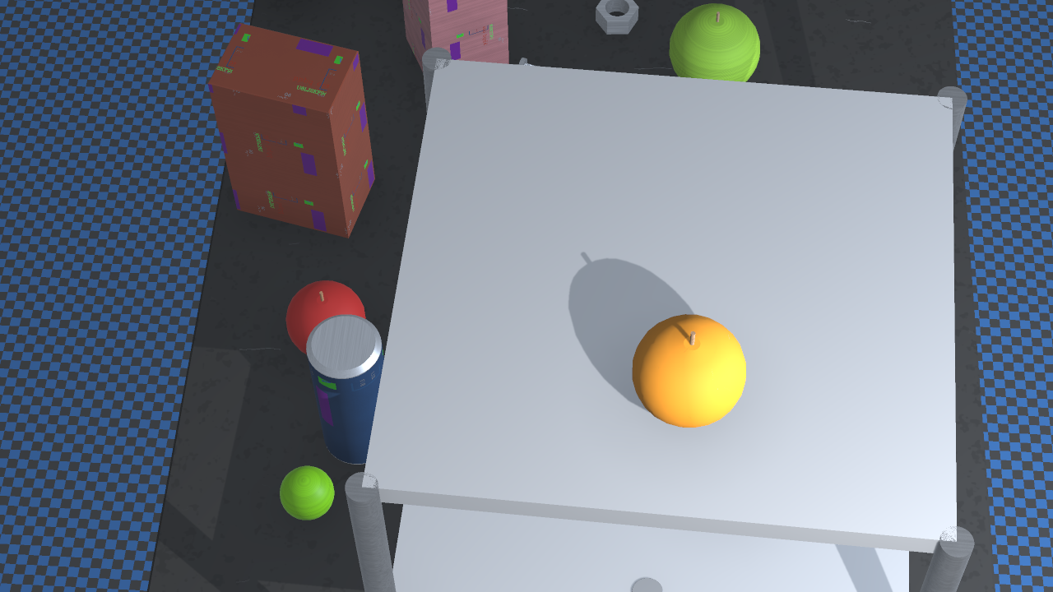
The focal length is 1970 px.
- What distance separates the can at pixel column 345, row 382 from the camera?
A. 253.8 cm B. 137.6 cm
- B
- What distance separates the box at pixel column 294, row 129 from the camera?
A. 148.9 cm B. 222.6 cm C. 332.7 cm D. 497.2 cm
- A
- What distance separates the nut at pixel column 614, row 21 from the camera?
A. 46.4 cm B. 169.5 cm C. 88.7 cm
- B
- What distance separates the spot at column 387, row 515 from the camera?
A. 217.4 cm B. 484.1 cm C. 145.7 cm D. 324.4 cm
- C
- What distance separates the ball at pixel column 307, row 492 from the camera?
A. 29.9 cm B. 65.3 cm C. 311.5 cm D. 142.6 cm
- D
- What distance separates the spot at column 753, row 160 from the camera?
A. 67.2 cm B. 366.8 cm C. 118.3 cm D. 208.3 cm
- C
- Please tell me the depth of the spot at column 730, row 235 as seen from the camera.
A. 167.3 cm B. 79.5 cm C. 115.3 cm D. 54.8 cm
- C
